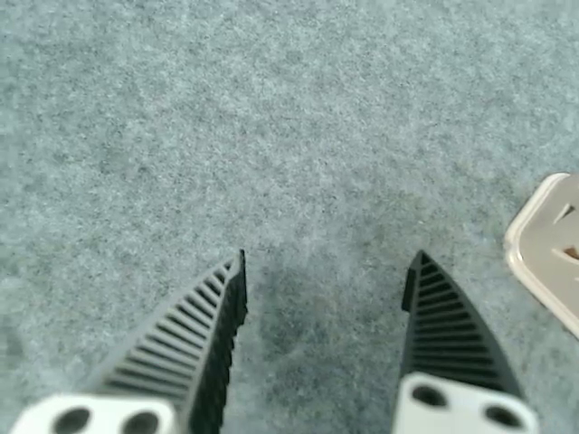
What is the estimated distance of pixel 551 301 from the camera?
0.20m

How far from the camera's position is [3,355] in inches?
5.79

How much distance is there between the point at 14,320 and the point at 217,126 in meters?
0.11

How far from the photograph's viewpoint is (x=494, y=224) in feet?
0.69

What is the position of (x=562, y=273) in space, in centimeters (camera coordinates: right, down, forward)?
(12.4, 2.5, 18.6)

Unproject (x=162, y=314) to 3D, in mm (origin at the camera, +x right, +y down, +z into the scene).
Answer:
(-31, 23, 99)

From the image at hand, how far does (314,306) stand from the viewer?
177 mm

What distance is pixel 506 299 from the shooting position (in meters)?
0.20

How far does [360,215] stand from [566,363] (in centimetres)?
12.5

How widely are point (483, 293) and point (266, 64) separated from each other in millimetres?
154

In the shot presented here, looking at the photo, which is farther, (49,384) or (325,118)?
(325,118)

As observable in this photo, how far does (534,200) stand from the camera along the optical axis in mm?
216

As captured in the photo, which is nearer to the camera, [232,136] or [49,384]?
[49,384]

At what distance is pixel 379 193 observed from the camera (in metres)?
0.20

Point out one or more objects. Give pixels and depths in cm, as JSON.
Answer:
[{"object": "basket", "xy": [547, 245], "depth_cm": 18.5}]

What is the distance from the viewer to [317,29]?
0.705 feet

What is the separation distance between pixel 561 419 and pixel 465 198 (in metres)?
0.11
